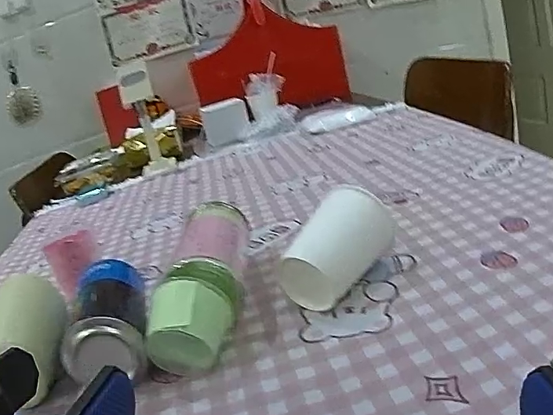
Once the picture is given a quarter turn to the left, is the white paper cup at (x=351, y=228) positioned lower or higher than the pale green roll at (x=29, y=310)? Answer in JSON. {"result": "higher"}
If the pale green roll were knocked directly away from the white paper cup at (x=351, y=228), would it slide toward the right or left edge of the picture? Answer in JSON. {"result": "left"}
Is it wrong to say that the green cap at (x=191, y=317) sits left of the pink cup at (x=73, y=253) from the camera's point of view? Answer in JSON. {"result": "yes"}
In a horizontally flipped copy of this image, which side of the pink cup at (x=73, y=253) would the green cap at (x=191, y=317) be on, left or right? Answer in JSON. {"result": "left"}
